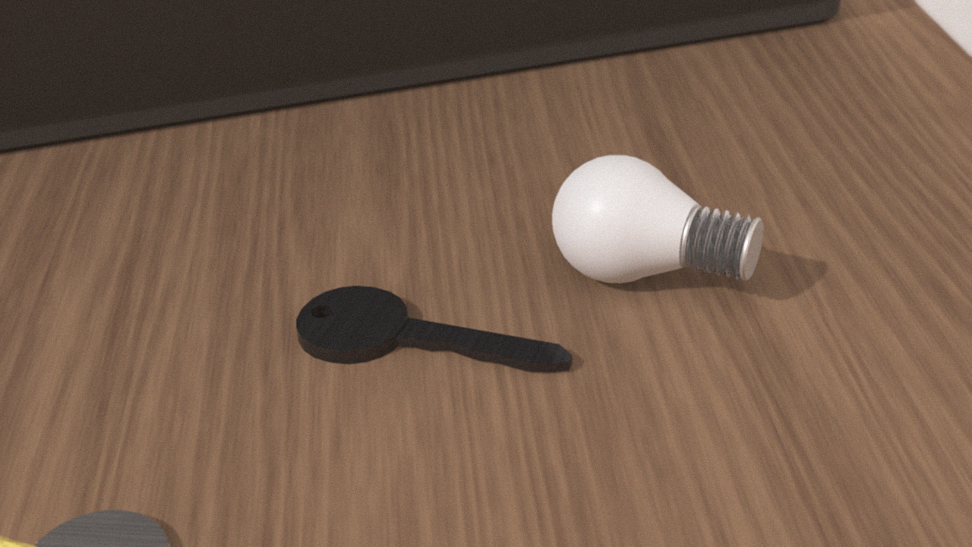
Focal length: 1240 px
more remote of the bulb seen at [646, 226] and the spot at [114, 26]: the spot at [114, 26]
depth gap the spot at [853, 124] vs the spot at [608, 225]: 66 mm
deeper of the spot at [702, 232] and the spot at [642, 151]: the spot at [642, 151]
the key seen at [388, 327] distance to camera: 222 mm
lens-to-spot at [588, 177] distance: 225 mm
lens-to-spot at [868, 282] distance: 233 mm
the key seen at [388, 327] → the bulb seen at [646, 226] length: 49 mm
